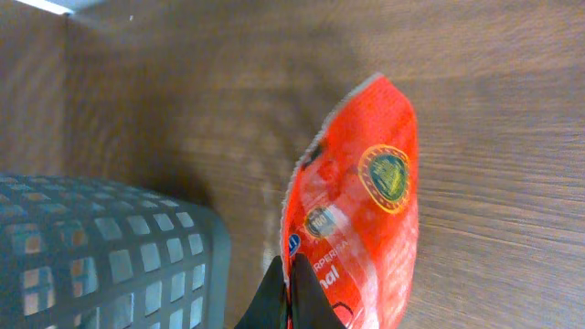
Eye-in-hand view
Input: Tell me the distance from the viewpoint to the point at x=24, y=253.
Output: about 15.8 cm
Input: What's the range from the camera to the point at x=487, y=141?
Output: about 18.7 cm
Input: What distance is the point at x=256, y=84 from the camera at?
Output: about 28.8 cm
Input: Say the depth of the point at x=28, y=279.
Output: about 15.5 cm
